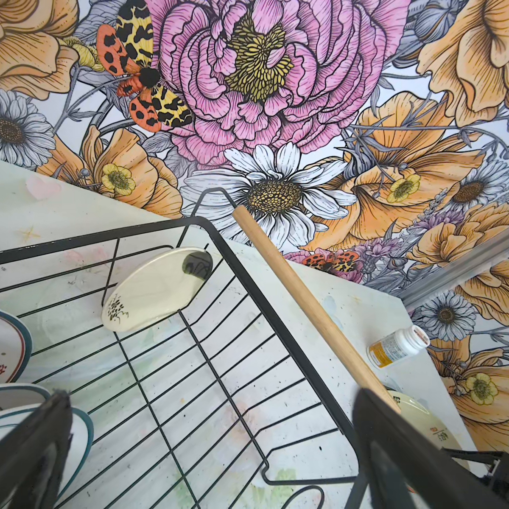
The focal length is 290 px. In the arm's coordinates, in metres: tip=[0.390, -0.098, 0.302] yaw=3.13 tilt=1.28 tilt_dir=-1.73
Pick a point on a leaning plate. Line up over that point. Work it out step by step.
Leaning plate: pixel (151, 291)
Going straight down, the gripper lands at: (79, 503)
Offset right in the picture ≈ 0.019 m
Offset up in the picture ≈ 0.189 m
Picture right, in the arm's axes = (cos(yaw), sin(yaw)) = (cos(3.13), sin(3.13)) = (-1.000, 0.012)
Picture up, in the arm's axes = (-sin(yaw), cos(yaw)) = (-0.012, -1.000)
Move = offset right × picture right + offset up × picture up = 0.019 × (-1.000, 0.012) + 0.189 × (-0.012, -1.000) = (-0.021, -0.189) m
Target = tip + move = (0.390, -0.098) + (-0.021, -0.189) = (0.369, -0.287) m
Length of the move = √((-0.021)² + (-0.189)²) = 0.190 m
Lined up already (within 0.02 m)? 0.190 ≥ 0.02, so no
